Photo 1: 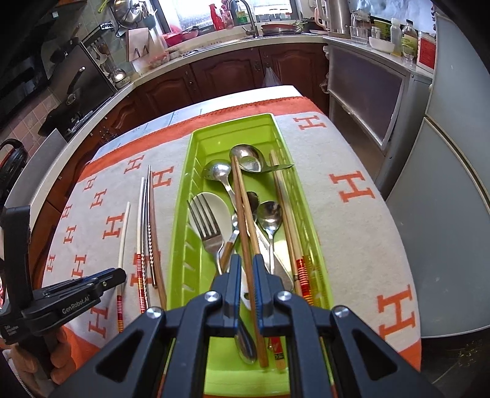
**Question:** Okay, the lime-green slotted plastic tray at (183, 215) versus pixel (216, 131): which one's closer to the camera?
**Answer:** The lime-green slotted plastic tray at (183, 215).

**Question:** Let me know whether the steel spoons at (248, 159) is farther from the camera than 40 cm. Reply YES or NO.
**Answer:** NO.

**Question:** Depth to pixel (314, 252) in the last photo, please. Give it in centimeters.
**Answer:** 12.8 cm.

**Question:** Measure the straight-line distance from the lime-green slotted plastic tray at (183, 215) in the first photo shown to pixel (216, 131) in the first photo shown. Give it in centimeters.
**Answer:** 14.2 cm.

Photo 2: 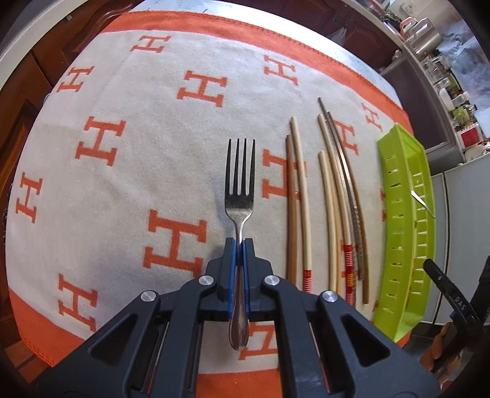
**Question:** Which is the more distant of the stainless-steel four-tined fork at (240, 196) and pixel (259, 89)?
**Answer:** Pixel (259, 89).

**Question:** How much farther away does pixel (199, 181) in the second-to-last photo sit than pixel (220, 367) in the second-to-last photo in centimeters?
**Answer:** 10.7 cm.

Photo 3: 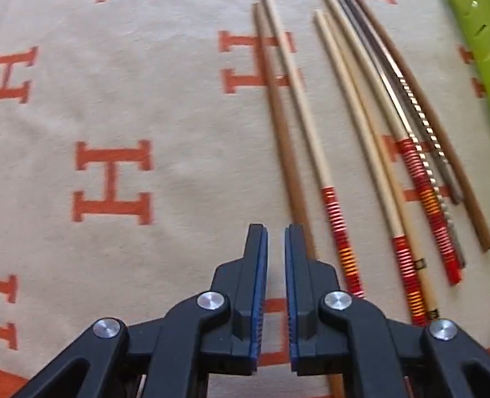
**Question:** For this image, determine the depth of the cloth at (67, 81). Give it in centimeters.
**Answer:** 18.3 cm.

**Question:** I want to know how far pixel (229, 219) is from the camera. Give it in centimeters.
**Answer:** 17.2 cm.

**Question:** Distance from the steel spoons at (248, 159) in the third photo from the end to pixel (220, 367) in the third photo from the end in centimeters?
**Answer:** 23.3 cm.

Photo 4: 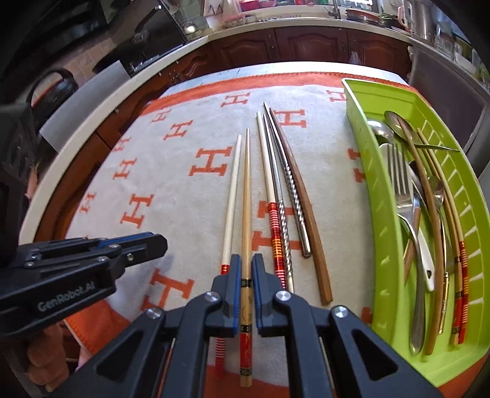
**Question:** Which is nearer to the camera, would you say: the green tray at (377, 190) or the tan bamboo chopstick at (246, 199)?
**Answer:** The green tray.

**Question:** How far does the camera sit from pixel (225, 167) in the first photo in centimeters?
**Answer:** 23.3 cm.

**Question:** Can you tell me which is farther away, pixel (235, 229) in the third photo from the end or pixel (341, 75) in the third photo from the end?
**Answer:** Pixel (341, 75) in the third photo from the end.

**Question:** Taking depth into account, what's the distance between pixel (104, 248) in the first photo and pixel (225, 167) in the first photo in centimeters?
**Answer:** 22.3 cm.

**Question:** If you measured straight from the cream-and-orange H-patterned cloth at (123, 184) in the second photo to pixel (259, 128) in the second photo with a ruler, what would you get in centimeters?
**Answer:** 13.0 cm.

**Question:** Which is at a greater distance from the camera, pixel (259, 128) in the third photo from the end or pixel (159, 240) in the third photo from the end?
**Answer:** Pixel (259, 128) in the third photo from the end.

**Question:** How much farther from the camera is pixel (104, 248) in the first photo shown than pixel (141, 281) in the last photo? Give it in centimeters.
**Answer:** 7.3 cm.

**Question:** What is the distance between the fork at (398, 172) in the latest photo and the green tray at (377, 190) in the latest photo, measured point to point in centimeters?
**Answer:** 2.7 cm.

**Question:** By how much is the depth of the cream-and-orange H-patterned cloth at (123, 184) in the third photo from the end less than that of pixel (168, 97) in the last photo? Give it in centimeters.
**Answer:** 26.2 cm.

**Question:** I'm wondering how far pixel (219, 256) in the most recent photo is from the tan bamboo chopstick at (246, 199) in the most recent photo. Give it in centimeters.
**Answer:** 5.4 cm.

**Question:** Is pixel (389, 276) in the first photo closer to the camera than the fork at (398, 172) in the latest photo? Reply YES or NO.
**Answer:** NO.

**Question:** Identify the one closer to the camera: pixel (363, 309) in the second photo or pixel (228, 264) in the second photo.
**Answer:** Pixel (228, 264) in the second photo.

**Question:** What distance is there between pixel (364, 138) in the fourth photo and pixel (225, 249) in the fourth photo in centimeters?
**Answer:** 15.6 cm.

